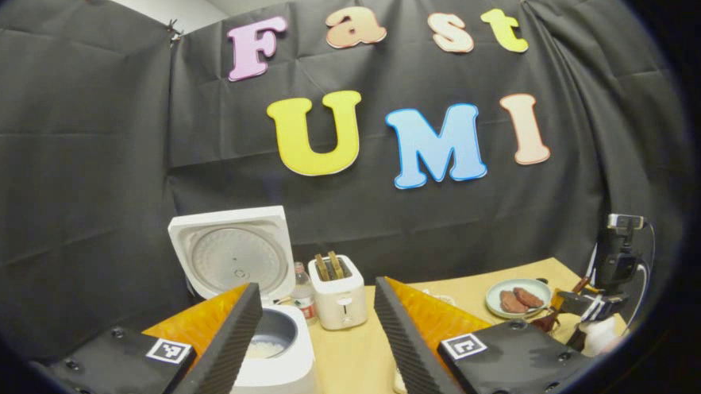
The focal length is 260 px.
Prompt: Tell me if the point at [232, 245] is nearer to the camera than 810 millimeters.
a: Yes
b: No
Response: a

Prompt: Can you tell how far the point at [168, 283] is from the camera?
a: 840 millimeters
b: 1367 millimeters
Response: a

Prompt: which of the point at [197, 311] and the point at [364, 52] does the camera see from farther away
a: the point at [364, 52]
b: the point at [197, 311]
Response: a

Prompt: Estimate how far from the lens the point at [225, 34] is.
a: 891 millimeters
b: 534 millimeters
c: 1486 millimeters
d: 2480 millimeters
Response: a

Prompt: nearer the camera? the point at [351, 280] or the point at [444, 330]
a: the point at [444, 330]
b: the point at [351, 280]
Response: a

